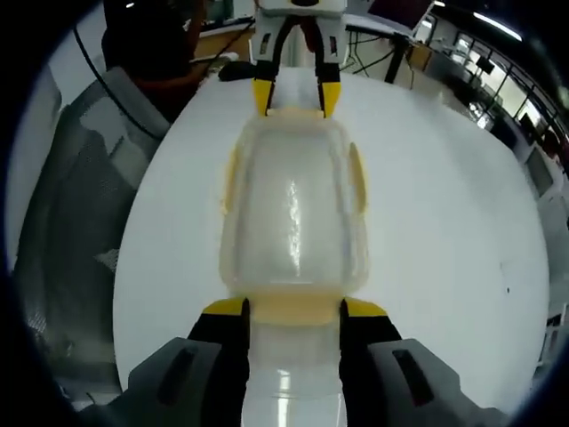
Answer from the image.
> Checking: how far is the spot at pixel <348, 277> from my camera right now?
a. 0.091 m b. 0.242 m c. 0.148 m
c
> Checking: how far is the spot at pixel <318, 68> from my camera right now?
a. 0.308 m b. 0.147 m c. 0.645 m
b
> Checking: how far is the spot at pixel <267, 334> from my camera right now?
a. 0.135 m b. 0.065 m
a
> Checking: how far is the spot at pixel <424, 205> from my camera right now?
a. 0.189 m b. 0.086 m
a
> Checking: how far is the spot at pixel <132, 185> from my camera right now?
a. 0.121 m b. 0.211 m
b
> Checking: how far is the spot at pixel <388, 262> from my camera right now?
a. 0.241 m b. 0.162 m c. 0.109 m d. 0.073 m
b
